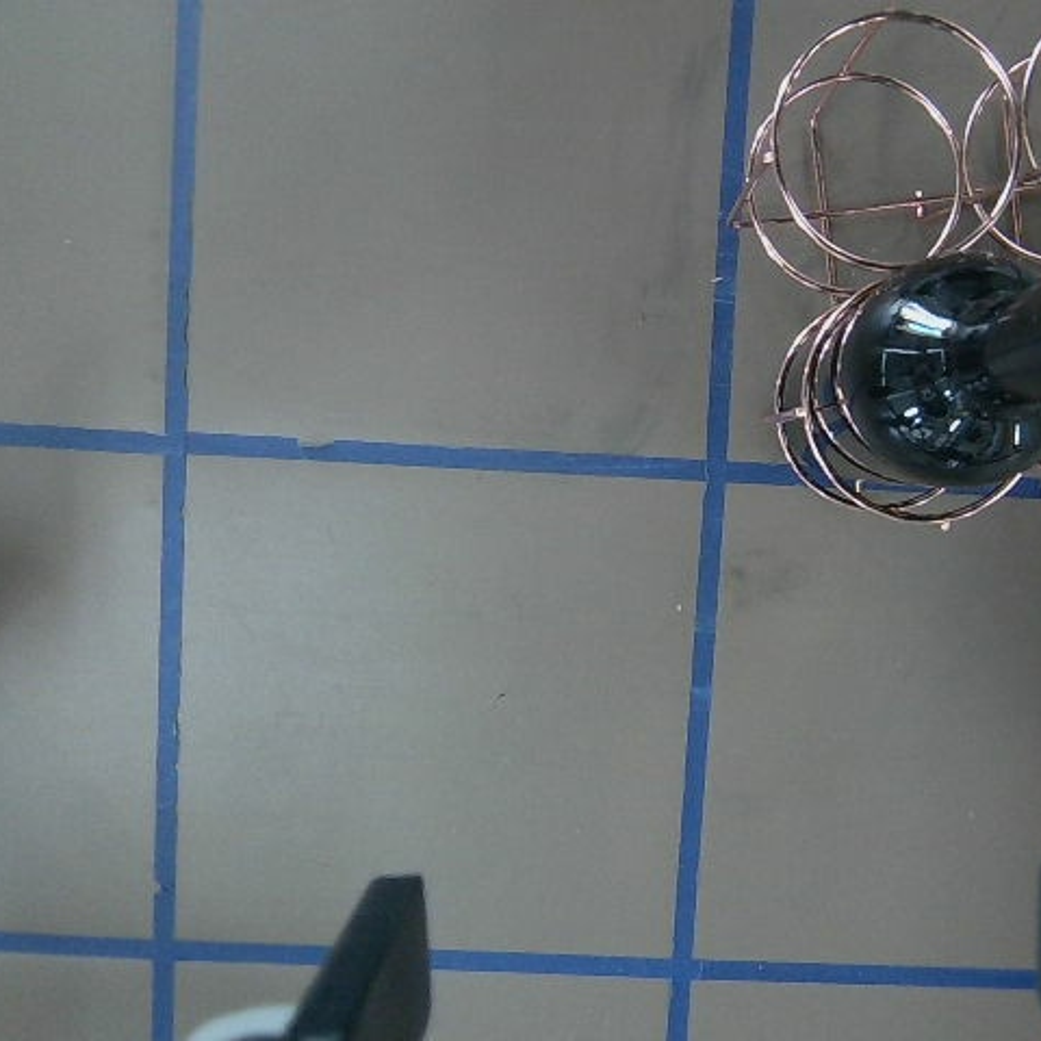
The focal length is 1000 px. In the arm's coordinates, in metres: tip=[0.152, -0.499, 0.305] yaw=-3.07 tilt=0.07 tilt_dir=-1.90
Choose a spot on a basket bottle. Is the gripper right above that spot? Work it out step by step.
Basket bottle: pixel (994, 380)
Where the gripper would land: (662, 626)
Gap right in the image ≈ 0.082 m
Gap up in the image ≈ 0.091 m
Image right, in the arm's axes = (cos(yaw), sin(yaw)) = (cos(-3.07), sin(-3.07)) = (-0.997, -0.072)
Image up, in the arm's axes = (-sin(yaw), cos(yaw)) = (0.072, -0.997)
Move = gap right · image right + gap up · image up = 0.082 · (-0.997, -0.072) + 0.091 · (0.072, -0.997) = (-0.075, -0.097) m
New position = tip + move = (0.152, -0.499) + (-0.075, -0.097) = (0.077, -0.596) m
Length of the move = √((-0.075)² + (-0.097)²) = 0.123 m
Lined up (within 0.02 m)? 0.123 ≥ 0.02, so no
